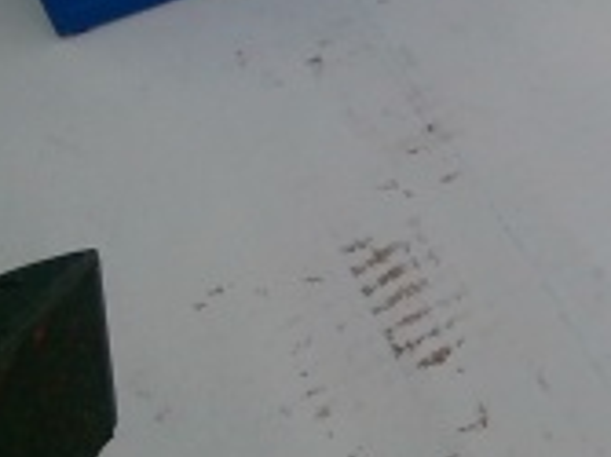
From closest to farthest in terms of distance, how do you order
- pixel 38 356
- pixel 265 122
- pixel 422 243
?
1. pixel 38 356
2. pixel 422 243
3. pixel 265 122

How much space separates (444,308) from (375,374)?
0.145ft

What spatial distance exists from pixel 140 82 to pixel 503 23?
0.202m

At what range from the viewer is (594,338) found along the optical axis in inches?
13.55

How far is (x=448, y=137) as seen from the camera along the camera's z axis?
405 millimetres

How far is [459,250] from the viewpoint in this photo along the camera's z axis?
14.63 inches

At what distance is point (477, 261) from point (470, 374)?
56mm

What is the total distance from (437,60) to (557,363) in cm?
18.1

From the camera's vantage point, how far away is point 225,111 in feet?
1.392

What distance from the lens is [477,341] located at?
349mm

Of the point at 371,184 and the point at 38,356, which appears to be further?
the point at 371,184

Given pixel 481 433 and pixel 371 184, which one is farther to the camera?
pixel 371 184

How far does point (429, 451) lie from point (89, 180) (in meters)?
0.213

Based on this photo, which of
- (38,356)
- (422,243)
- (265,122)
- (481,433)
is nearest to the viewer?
(38,356)

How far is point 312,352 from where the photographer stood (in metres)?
0.353

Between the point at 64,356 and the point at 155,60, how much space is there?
14.96 inches

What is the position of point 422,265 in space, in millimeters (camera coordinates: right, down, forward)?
(56, 17, 370)

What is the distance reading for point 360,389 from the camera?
34.2 centimetres

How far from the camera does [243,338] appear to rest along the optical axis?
1.180 ft

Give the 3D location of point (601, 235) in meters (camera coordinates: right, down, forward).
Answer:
(0.143, 0.004, 0.369)

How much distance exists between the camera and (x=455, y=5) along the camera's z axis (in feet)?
1.477

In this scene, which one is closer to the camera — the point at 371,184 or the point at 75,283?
the point at 75,283

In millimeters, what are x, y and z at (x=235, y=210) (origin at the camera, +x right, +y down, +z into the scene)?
(-32, -9, 394)
